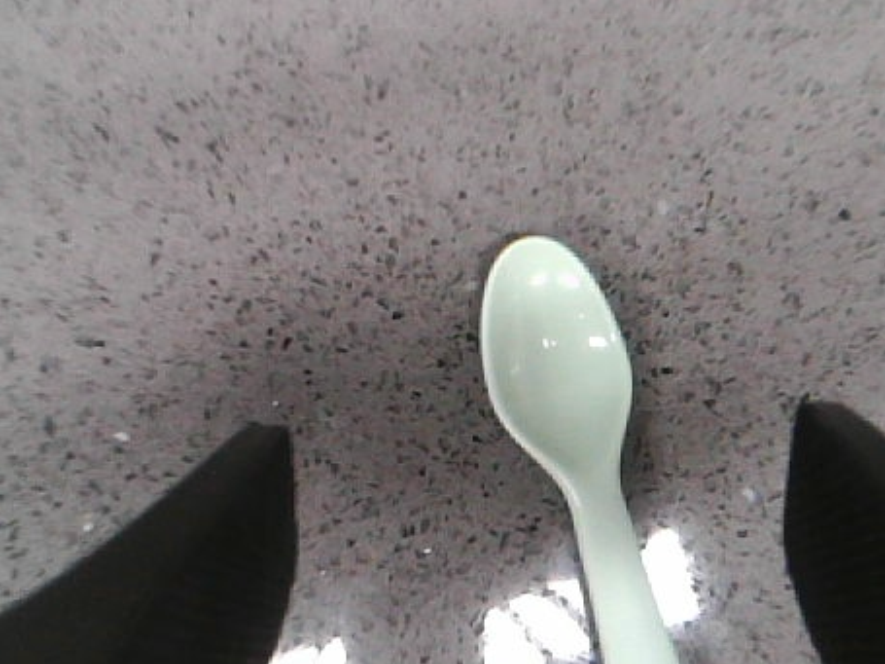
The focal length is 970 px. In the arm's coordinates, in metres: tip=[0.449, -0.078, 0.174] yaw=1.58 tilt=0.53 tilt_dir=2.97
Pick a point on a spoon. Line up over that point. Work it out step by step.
Spoon: pixel (551, 343)
Where the gripper would land: (476, 428)
Offset right in the picture ≈ 0.015 m
Offset up in the picture ≈ 0.020 m
Picture right, in the arm's axes = (cos(yaw), sin(yaw)) = (cos(1.58), sin(1.58)) = (-0.009, 1.000)
Picture up, in the arm's axes = (-sin(yaw), cos(yaw)) = (-1.000, -0.009)
Move = offset right × picture right + offset up × picture up = 0.015 × (-0.009, 1.000) + 0.020 × (-1.000, -0.009) = (-0.020, 0.015) m
Target = tip + move = (0.449, -0.078) + (-0.020, 0.015) = (0.429, -0.063) m
Distance to move = √((-0.020)² + 0.015²) = 0.025 m
Lined up to begin with (within 0.02 m)? 0.025 ≥ 0.02, so no
